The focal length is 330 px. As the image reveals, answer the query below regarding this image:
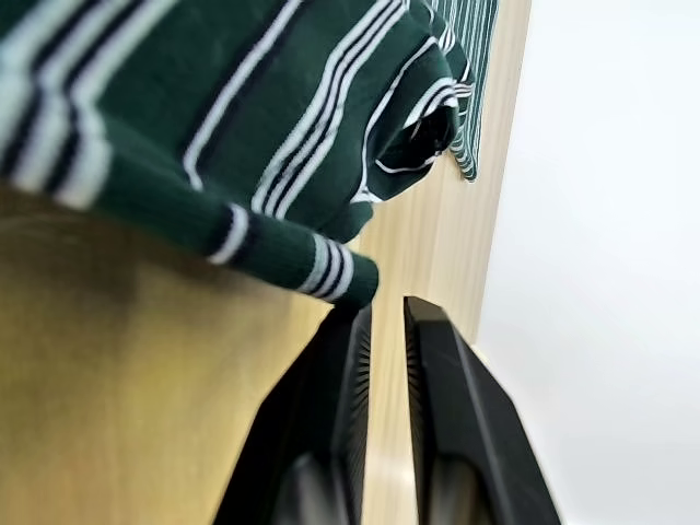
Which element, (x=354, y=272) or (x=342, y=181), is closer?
(x=354, y=272)

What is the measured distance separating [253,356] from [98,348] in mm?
47

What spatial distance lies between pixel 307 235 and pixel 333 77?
0.178 feet

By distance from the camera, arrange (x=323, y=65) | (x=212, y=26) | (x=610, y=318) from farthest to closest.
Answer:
1. (x=610, y=318)
2. (x=323, y=65)
3. (x=212, y=26)

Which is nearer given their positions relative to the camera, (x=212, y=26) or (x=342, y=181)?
(x=212, y=26)

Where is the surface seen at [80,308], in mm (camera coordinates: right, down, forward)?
(-59, 6, 70)

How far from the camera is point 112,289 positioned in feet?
0.245

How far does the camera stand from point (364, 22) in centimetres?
10.4

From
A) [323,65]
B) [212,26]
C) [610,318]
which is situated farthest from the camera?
[610,318]

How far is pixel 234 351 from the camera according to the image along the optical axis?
0.350ft

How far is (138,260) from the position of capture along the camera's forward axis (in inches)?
3.08

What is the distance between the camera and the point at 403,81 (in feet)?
0.430

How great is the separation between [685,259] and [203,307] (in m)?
0.701

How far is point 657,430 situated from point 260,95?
789 mm

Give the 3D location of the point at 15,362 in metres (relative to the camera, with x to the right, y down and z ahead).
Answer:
(-0.065, 0.016, 0.062)

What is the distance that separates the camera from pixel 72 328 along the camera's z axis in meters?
0.069

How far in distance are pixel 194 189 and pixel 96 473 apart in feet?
0.233

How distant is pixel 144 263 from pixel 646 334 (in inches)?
28.38

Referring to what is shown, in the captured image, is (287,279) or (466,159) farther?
(466,159)

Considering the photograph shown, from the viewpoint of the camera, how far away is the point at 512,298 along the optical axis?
0.634 m

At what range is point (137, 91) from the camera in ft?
0.208

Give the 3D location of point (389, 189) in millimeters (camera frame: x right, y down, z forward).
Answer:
(14, -41, 149)

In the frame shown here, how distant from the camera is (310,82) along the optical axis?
0.306 ft
